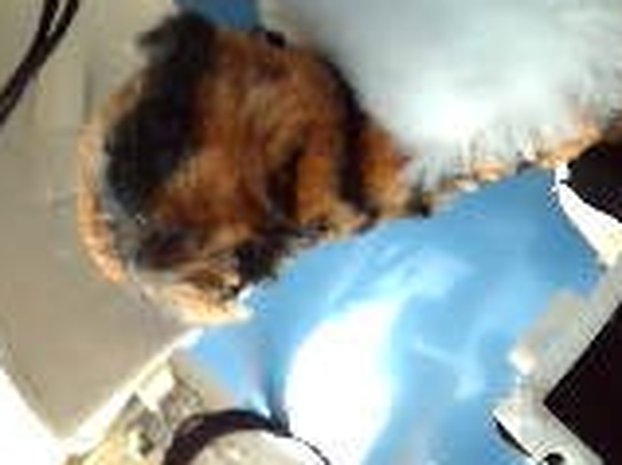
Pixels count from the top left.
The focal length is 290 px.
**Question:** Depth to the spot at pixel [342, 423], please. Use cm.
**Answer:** The spot at pixel [342, 423] is at a depth of 25 centimetres.

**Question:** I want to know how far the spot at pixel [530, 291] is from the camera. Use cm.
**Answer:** The spot at pixel [530, 291] sits 10 centimetres from the camera.

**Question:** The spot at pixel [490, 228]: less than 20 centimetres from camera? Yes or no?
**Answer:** Yes

